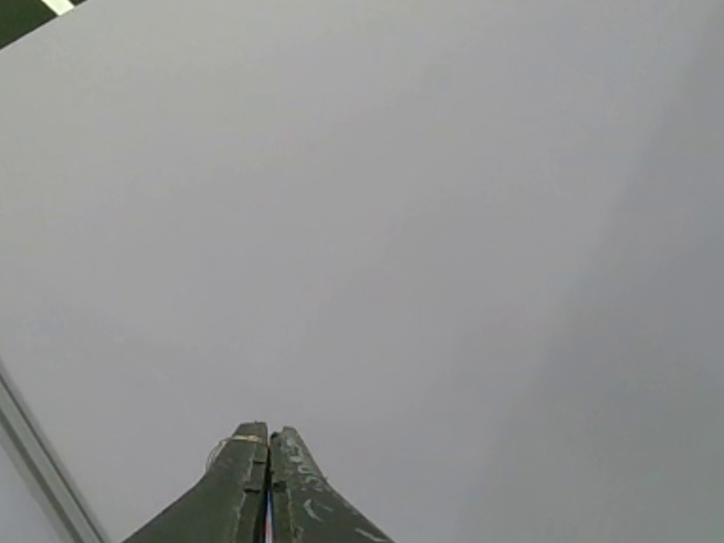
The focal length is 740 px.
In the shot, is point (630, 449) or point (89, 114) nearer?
point (89, 114)

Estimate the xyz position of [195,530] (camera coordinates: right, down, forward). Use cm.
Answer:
(-2.0, 3.1, 8.4)

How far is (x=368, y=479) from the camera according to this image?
30.05 inches

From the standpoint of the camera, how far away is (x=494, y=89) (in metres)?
0.740

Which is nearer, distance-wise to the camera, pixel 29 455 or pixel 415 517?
pixel 29 455

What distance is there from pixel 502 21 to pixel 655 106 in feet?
0.554

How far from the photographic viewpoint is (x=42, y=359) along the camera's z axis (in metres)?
0.724

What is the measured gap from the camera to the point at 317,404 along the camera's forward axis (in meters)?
0.752

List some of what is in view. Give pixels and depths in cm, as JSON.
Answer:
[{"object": "wall", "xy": [295, 261], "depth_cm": 73.7}]

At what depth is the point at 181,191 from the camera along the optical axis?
72.1cm

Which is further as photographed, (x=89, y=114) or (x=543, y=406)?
(x=543, y=406)

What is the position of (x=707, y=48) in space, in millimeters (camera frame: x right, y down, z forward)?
(324, -209, 756)

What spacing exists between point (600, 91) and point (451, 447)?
37.9 centimetres

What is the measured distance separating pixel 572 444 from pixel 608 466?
4.7cm

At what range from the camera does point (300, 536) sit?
0.084m

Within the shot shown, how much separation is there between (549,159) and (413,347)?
0.739 feet

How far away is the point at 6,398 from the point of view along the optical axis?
2.321 feet

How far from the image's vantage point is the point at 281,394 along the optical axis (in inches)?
29.44
